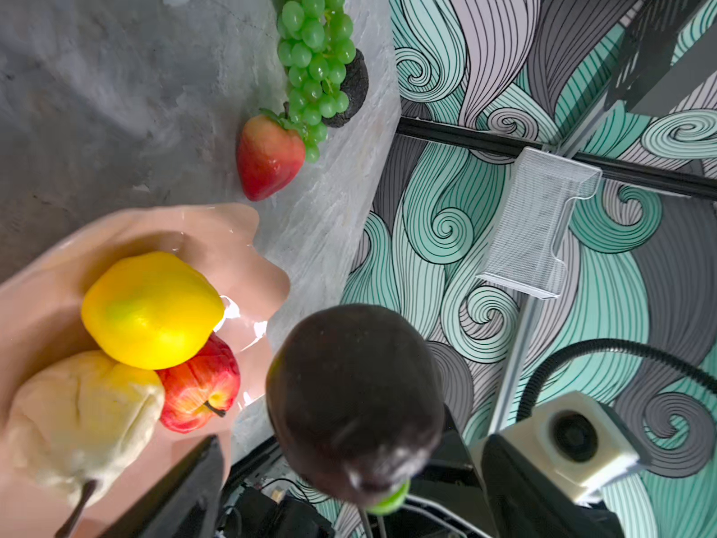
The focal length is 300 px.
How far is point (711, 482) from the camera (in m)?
0.580
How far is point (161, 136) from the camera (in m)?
0.203
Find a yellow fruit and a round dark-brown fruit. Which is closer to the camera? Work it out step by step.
Yellow fruit: pixel (153, 307), depth ≈ 15.1 cm
Round dark-brown fruit: pixel (354, 399), depth ≈ 8.2 cm
Comparison: 8.2 < 15.1
Closer: round dark-brown fruit
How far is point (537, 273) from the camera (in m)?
0.621
